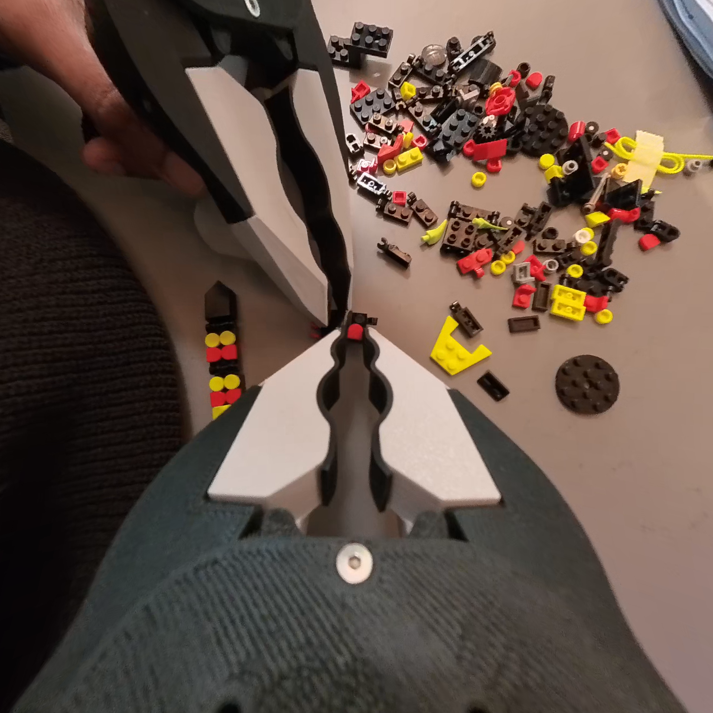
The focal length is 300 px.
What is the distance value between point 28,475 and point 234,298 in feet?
0.370

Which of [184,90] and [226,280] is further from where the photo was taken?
[226,280]

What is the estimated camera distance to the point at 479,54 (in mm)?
182

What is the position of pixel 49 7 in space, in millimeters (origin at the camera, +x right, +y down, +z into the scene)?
(-94, -108, 92)

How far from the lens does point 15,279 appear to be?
0.129m

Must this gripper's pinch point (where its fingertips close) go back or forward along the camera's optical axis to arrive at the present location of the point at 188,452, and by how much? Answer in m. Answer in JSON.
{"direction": "back", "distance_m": 0.080}

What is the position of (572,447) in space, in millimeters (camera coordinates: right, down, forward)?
(116, 49, 161)

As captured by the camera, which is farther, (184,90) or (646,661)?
(184,90)

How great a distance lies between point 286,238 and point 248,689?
0.119 m

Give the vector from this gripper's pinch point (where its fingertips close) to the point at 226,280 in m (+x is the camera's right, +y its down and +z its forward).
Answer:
(-0.077, -0.031, 0.025)

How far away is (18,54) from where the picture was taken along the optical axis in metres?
0.104

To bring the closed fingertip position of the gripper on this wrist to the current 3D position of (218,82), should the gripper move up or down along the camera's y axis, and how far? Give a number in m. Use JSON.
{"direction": "up", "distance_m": 0.070}

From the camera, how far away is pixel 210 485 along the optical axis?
0.066 metres

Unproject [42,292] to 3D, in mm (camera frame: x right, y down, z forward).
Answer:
(-138, -28, 132)

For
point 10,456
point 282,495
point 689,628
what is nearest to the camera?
point 282,495

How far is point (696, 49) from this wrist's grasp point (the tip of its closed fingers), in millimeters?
265

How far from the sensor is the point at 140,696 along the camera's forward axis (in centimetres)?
3.7

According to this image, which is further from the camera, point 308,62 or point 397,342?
point 397,342

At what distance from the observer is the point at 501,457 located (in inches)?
2.85

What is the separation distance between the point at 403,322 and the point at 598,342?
0.356 feet

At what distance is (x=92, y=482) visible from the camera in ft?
0.430

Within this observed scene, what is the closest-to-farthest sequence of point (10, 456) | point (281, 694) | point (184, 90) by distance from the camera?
point (281, 694)
point (184, 90)
point (10, 456)

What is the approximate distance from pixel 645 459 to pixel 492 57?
10.04 inches

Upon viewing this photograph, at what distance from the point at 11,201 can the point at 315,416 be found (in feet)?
0.639

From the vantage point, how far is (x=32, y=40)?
96 mm

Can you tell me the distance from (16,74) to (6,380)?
23.2 cm

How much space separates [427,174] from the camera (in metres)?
0.182
